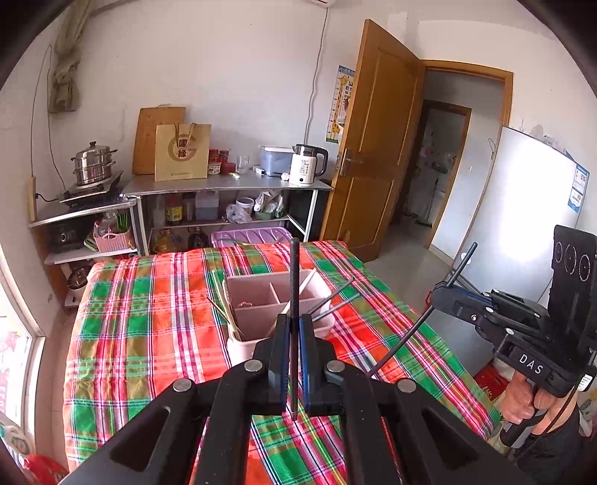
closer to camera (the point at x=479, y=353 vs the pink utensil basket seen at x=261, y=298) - the pink utensil basket seen at x=261, y=298
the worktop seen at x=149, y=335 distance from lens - 13.5 inches
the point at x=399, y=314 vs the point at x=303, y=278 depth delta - 5.5 inches
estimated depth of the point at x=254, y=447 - 9.1 inches
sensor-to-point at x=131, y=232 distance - 37.7 inches
